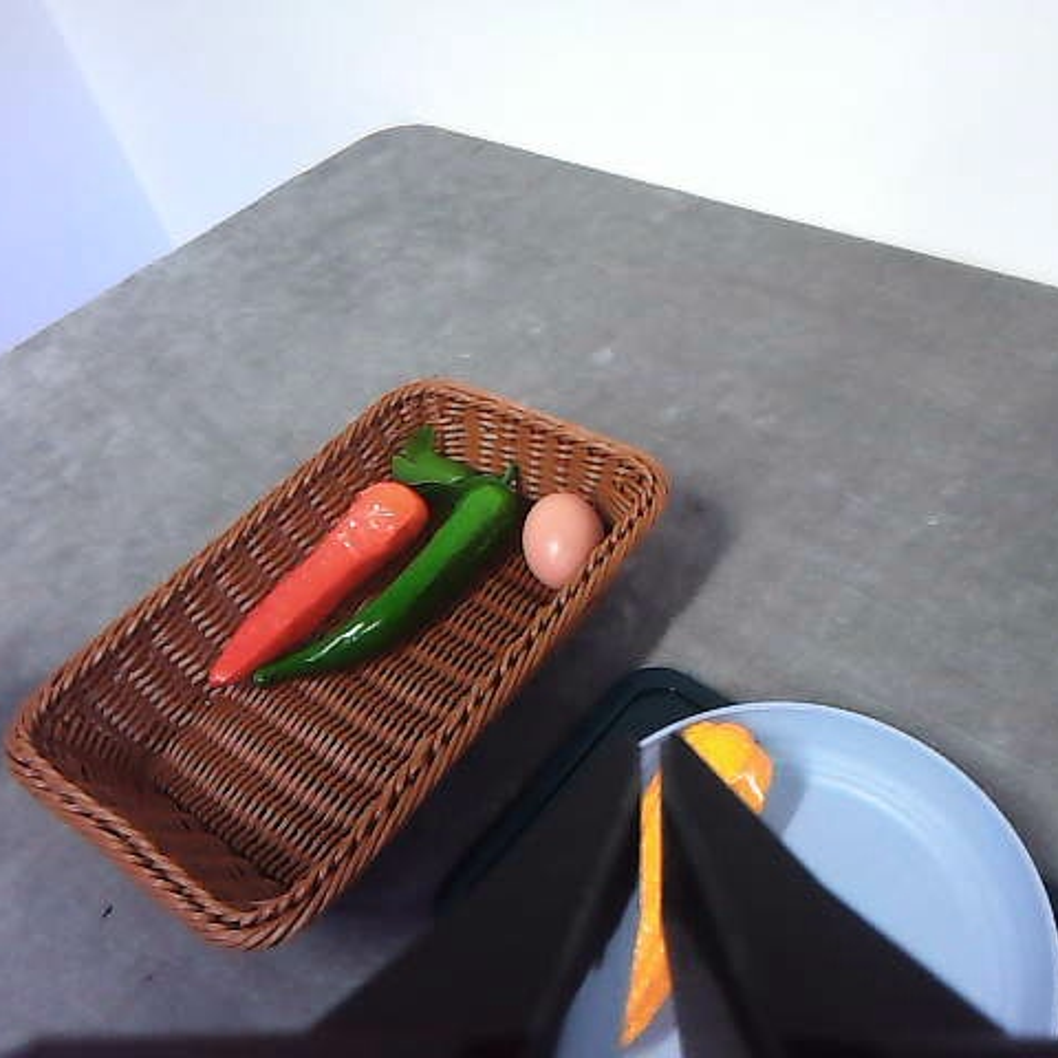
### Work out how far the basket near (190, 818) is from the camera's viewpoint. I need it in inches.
about 18.1 in

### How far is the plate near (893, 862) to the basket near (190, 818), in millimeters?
about 315 mm

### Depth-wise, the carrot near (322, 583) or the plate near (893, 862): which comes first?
the plate

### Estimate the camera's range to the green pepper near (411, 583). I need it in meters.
about 0.508 m

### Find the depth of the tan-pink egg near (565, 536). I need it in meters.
about 0.504 m

